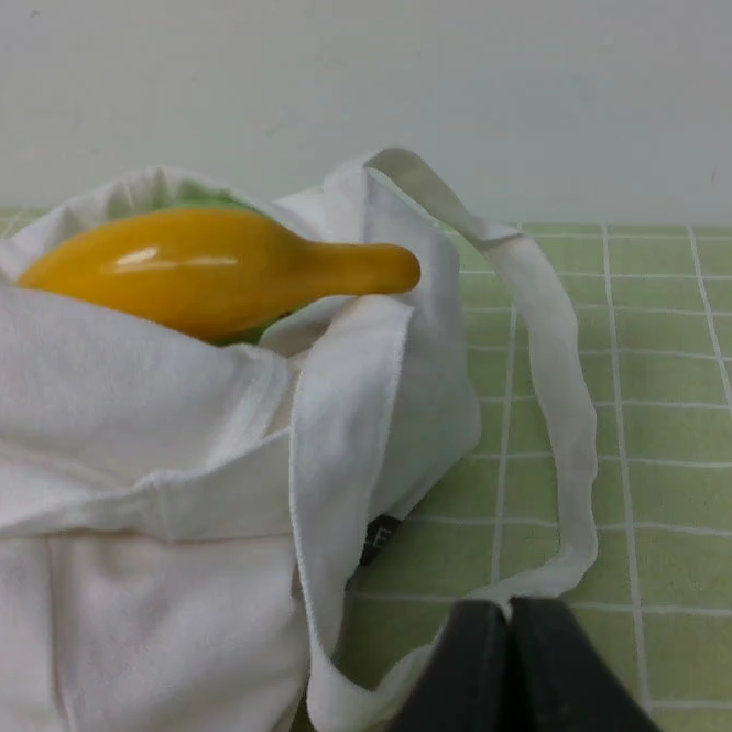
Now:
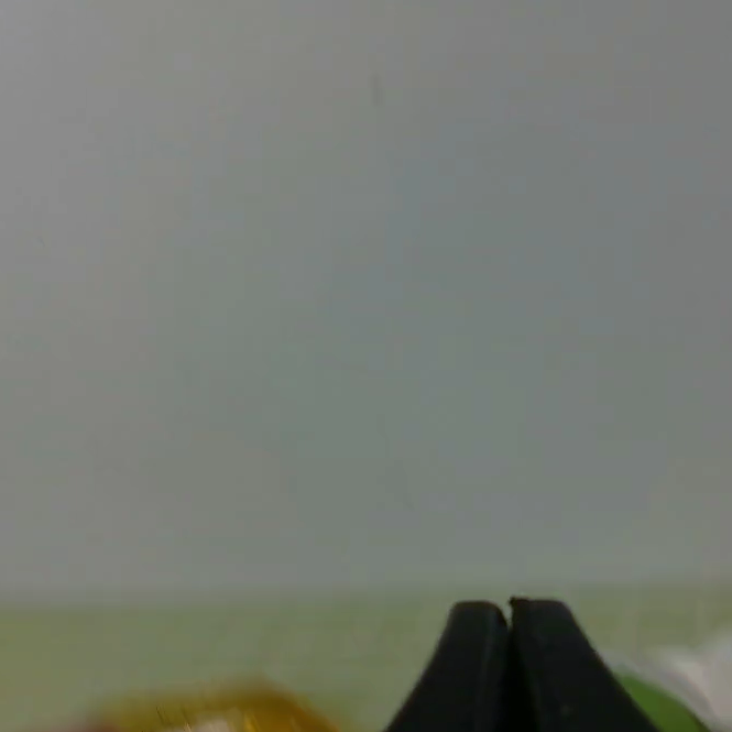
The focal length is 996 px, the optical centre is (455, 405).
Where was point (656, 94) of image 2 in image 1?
out of view
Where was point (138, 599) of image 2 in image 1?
out of view
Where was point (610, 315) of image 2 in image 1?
out of view
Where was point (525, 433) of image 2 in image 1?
out of view
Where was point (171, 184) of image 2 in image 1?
out of view
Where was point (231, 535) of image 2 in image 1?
out of view
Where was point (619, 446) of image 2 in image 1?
out of view
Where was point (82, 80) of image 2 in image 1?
out of view
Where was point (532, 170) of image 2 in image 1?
out of view
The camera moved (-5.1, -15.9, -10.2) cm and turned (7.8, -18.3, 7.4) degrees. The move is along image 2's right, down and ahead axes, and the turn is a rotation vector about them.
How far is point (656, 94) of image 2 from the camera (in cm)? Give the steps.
Match in image 1: out of view, so can't triangulate
Estimated depth ~ 52.7 cm
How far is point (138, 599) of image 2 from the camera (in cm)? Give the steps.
Match in image 1: out of view, so can't triangulate
Estimated depth ~ 77.6 cm
